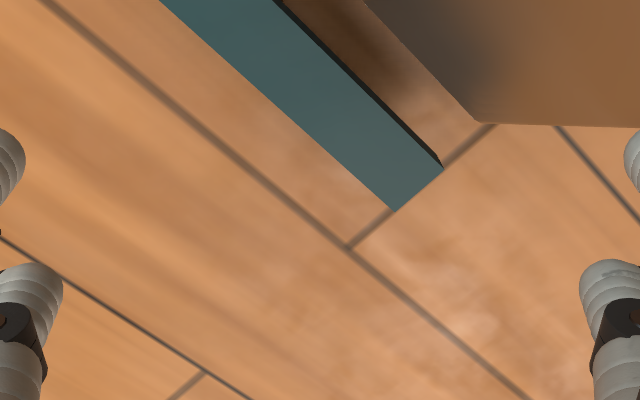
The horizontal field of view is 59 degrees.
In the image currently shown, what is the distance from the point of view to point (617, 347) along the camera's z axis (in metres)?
0.114

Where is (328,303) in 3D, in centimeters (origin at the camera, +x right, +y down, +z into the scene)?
(0.4, 5.4, 29.2)

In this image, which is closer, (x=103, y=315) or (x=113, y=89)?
(x=113, y=89)

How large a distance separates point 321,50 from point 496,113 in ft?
0.199

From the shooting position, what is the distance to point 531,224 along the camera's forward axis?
0.273 meters

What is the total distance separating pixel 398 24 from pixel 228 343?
200mm

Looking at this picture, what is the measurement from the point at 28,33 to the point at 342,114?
13.4 cm

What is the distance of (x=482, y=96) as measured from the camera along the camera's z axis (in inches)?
6.92

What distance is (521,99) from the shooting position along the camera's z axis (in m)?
0.160

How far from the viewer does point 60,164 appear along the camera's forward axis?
25.3 cm

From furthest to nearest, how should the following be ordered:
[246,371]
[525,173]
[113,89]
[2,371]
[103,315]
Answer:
[246,371]
[103,315]
[525,173]
[113,89]
[2,371]

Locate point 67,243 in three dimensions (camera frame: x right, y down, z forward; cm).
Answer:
(-12.2, 2.1, 27.2)

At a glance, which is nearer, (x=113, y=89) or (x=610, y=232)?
(x=113, y=89)

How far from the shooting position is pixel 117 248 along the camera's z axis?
10.79 inches

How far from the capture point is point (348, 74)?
193mm

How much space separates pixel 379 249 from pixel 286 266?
0.155ft

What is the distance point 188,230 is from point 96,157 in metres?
0.053

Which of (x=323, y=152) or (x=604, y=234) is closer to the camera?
(x=323, y=152)

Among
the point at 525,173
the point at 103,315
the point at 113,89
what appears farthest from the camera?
the point at 103,315

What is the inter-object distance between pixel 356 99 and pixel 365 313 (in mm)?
139

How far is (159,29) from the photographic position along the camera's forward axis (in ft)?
0.744

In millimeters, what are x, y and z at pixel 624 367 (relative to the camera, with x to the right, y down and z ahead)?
(59, 32, 108)

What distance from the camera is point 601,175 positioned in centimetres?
26.2
